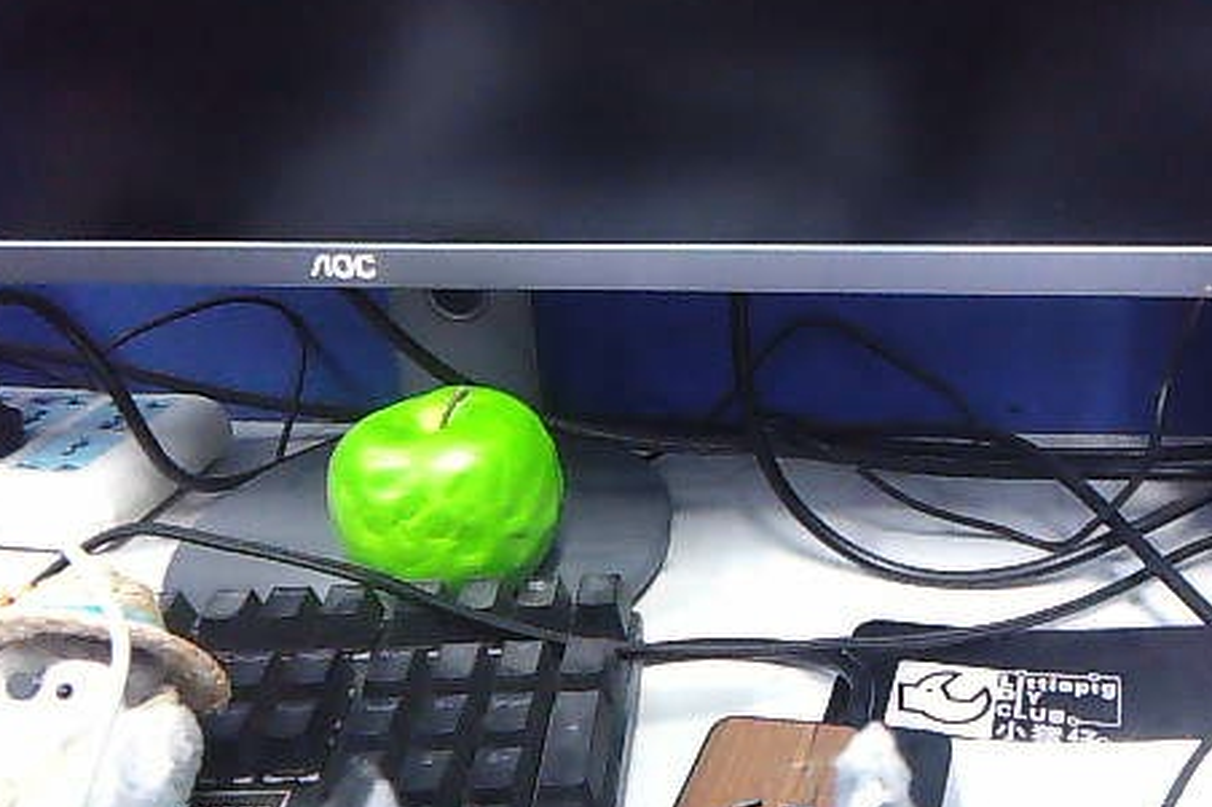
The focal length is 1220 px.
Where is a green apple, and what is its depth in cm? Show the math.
Pixel: (446, 481)
Edges: (328, 485), (561, 485)
Size in the image = 561 − 328 = 233 px
Real size ≈ 7.9 cm
Distance from the camera = focal length × real size / size in the image = 1220 × 7.9 / 233 = 41.4 cm
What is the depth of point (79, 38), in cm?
41.3
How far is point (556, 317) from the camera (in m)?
0.585
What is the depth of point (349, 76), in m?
0.404
